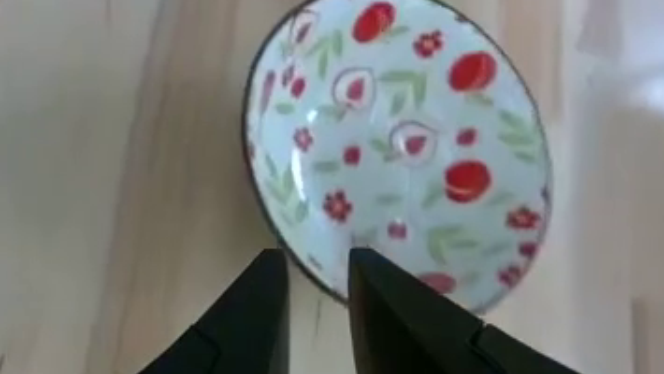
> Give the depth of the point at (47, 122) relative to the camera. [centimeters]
21.1
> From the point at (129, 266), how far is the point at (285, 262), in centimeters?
13.1
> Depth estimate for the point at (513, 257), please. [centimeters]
22.2
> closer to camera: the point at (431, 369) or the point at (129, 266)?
point at (431, 369)
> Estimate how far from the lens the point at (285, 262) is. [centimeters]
10.0
